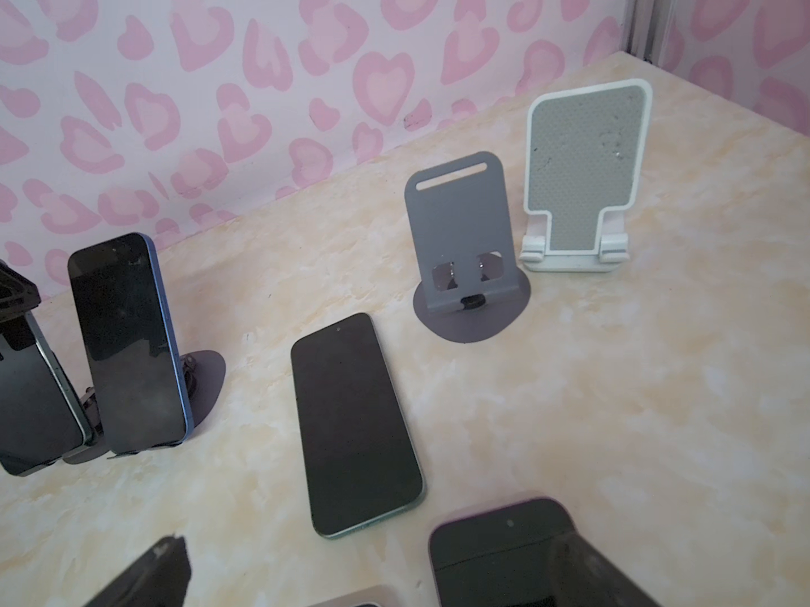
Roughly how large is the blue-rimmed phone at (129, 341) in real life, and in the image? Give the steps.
Actual span ≈ 14.5 cm
Edge pixels: (105, 241), (155, 447)
Apparent span = sqrt((155 - 105)^2 + (447 - 241)^2) = 212 px
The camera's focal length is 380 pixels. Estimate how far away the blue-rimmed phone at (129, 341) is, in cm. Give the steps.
Depth = focal length * actual span / apparent span = 380 * 14.5 / 212 = 26.0 cm
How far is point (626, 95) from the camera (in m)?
0.22
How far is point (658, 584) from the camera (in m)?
0.17
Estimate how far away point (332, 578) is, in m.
0.21
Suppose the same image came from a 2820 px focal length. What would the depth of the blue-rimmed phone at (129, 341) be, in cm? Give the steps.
Depth = focal length * actual span / apparent span = 2820 * 14.5 / 212 = 192.9 cm
